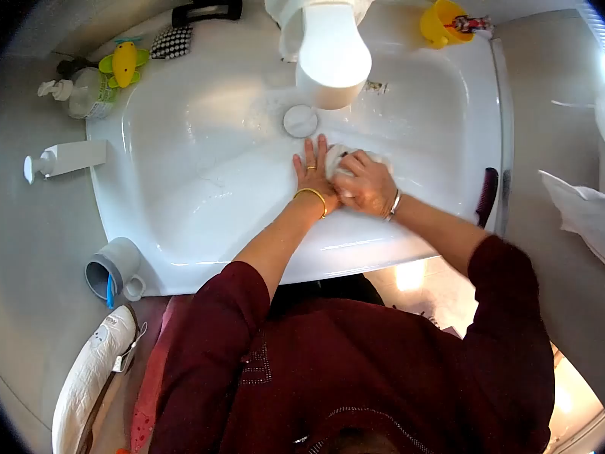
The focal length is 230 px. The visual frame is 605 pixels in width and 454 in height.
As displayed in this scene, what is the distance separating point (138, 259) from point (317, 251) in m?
0.335

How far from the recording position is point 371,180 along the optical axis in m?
0.359

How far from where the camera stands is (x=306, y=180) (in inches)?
17.08

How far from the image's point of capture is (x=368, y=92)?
41.6cm

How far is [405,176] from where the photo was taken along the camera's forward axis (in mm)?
450

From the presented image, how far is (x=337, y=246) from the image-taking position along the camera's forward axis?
0.393 meters

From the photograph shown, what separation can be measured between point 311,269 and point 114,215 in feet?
1.247

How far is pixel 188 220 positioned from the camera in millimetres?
431

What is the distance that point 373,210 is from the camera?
14.85 inches

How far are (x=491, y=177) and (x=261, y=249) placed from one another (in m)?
0.461

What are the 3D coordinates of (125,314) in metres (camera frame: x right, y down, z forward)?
(-0.287, 0.139, 0.276)

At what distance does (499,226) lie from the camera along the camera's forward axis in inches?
14.80

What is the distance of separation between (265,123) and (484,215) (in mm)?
494

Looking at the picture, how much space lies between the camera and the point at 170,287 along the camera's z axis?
38.8cm

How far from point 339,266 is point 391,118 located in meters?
0.321

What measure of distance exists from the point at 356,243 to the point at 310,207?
0.102m

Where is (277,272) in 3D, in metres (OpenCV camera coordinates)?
(-0.034, 0.061, 0.310)

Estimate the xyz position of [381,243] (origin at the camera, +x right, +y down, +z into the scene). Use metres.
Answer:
(0.135, 0.028, 0.385)
